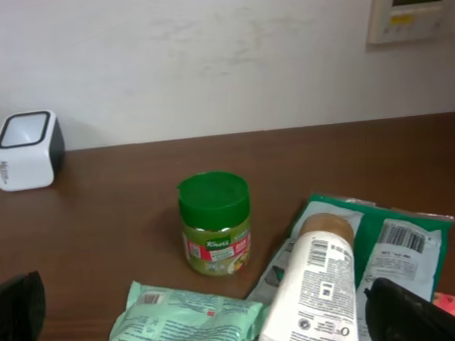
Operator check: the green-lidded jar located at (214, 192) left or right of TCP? right
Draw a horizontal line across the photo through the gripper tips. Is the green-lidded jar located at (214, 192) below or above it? above
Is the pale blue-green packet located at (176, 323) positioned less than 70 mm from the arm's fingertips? no
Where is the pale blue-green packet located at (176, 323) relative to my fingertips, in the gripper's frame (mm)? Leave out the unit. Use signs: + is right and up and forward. (-16, -129, 103)
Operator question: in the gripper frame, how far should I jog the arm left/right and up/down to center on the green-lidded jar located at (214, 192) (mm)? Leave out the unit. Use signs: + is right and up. (15, -66)
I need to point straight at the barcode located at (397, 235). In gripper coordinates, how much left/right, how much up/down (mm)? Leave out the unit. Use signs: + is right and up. (186, -105)
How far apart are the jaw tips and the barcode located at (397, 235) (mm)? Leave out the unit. 280
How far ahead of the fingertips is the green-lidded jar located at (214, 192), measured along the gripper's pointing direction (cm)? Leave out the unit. 19.2
